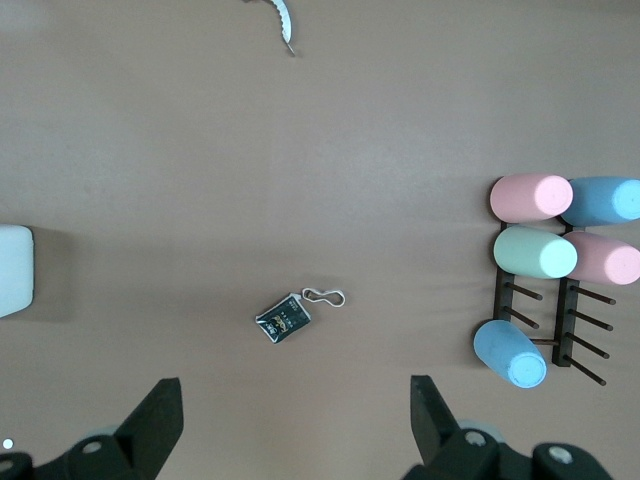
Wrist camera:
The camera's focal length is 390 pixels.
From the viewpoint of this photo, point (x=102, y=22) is 61 cm away.
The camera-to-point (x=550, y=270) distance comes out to 52 cm.
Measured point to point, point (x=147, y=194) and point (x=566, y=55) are 71 cm apart.
